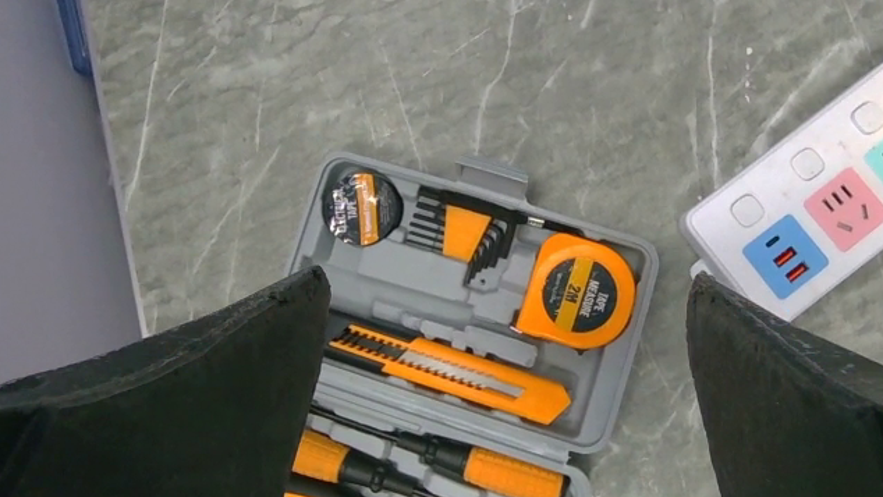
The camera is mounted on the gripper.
Q1. Suppose a haze effect is added that grows stronger toward the bottom of the picture; which of the tape measure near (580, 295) or the socket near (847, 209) looks hazier?
A1. the tape measure

Q2. Which way should a virtual pan shift the view, left or right, so that the tape measure drifts toward the centre?
A2. right

Q3. When shrinking the frame from the left edge only, which survives the crop longest, the tape measure or the socket?
A3. the socket

Q4. To fix the centring error on the socket, should the camera be rotated left or right?
A4. right

